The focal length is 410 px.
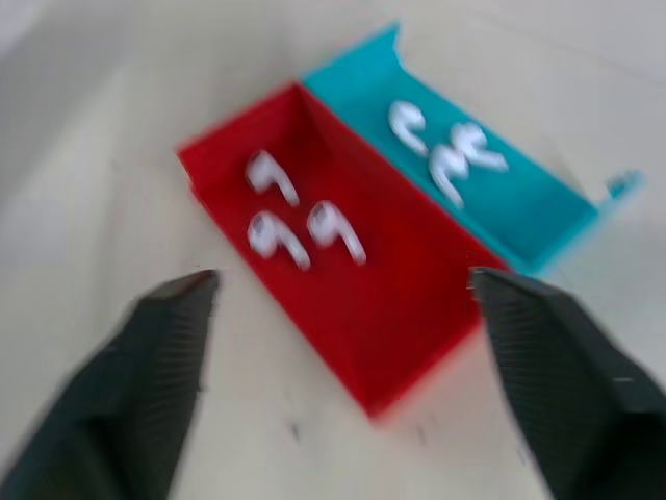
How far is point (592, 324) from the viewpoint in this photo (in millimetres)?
69

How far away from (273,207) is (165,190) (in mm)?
63

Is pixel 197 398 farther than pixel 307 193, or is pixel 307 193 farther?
pixel 307 193

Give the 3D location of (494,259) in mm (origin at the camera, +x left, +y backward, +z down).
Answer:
(-67, -163, 4)

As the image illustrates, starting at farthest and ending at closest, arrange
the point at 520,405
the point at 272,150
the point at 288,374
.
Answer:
the point at 272,150
the point at 288,374
the point at 520,405

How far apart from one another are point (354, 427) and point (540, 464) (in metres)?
0.10

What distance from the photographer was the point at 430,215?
18.6 cm

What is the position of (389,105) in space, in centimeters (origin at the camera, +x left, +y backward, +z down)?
(-3.8, -24.9, -8.8)

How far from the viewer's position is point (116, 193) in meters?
0.23

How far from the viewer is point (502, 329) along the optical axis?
8.3cm

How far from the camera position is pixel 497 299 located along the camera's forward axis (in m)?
0.09

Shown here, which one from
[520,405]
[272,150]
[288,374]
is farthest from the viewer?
[272,150]

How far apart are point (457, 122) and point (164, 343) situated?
0.22 meters

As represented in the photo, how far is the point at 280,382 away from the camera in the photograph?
17.1cm

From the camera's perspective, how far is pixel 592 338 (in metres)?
0.07

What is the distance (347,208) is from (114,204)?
0.421 feet

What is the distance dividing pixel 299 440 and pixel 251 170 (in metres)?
0.14

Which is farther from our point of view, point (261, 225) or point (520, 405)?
point (261, 225)

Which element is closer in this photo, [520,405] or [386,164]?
[520,405]

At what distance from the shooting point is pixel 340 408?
16.6 cm

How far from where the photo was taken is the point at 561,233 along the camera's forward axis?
19.7cm

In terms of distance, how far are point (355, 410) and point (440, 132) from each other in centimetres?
16.2

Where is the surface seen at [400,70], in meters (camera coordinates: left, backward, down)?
(-0.047, -0.262, -0.116)
